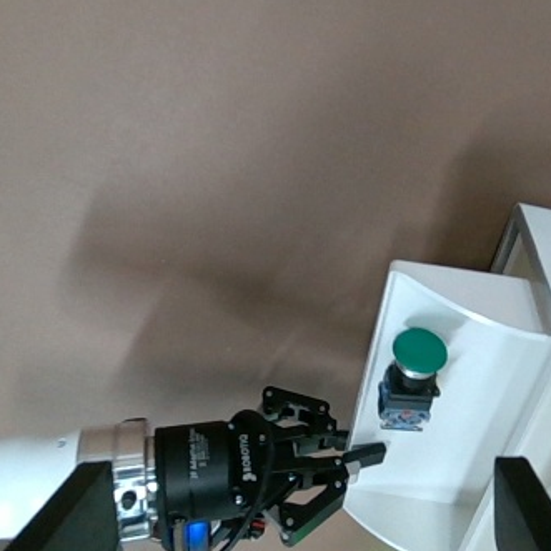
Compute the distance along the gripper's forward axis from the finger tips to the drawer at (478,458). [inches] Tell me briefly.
13.9 inches ahead.
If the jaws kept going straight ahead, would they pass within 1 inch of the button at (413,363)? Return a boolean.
False
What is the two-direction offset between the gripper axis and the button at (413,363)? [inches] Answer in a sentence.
Shift 2.3 inches right and 2.3 inches down.
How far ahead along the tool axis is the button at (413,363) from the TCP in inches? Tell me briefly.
10.7 inches forward.
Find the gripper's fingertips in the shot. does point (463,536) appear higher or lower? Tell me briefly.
Point (463,536) is lower in the shot.
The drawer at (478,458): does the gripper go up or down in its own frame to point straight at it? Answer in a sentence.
Shift down.
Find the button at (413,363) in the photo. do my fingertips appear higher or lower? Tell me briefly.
In the photo, the fingertips appear lower than the button at (413,363).
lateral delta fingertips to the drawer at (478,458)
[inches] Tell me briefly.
Roughly 4.9 inches right.
